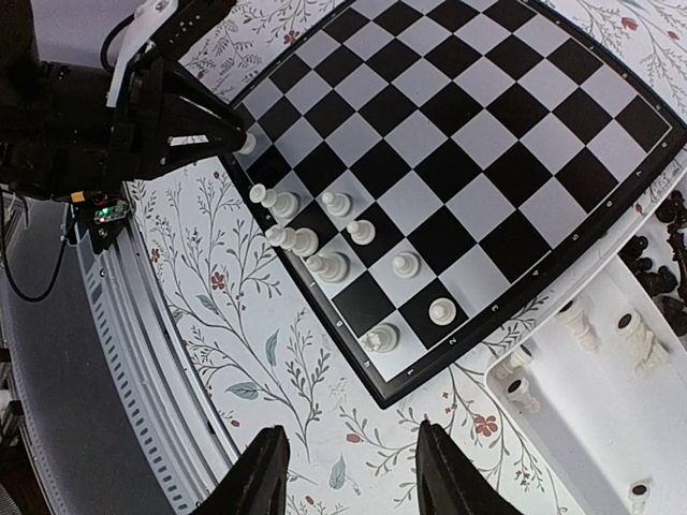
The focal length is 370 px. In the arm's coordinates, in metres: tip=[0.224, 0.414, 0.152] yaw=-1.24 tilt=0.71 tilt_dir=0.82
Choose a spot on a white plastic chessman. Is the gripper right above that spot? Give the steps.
White plastic chessman: pixel (380, 338)
Where the gripper would land: (427, 374)
Offset right in the image ≈ -0.024 m
Offset up in the image ≈ 0.024 m
Image right, in the arm's axes = (cos(yaw), sin(yaw)) = (cos(-1.24), sin(-1.24)) = (0.325, -0.946)
Image up, in the arm's axes = (-sin(yaw), cos(yaw)) = (0.946, 0.325)
Move = offset right × image right + offset up × image up = -0.024 × (0.325, -0.946) + 0.024 × (0.946, 0.325) = (0.015, 0.031) m
New position = tip + move = (0.224, 0.414) + (0.015, 0.031) = (0.239, 0.445) m
Distance to move = √(0.015² + 0.031²) = 0.034 m
Lined up (within 0.02 m)? 0.034 ≥ 0.02, so no
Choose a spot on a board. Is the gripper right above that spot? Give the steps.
Board: pixel (478, 128)
Where the gripper would land: (427, 374)
Offset right in the image ≈ 0.044 m
Offset up in the image ≈ 0.152 m
Image right, in the arm's axes = (cos(yaw), sin(yaw)) = (cos(-1.24), sin(-1.24)) = (0.325, -0.946)
Image up, in the arm's axes = (-sin(yaw), cos(yaw)) = (0.946, 0.325)
Move = offset right × image right + offset up × image up = 0.044 × (0.325, -0.946) + 0.152 × (0.946, 0.325) = (0.158, 0.008) m
New position = tip + move = (0.224, 0.414) + (0.158, 0.008) = (0.382, 0.422) m
Distance to move = √(0.158² + 0.008²) = 0.158 m
Lined up (within 0.02 m)? 0.158 ≥ 0.02, so no
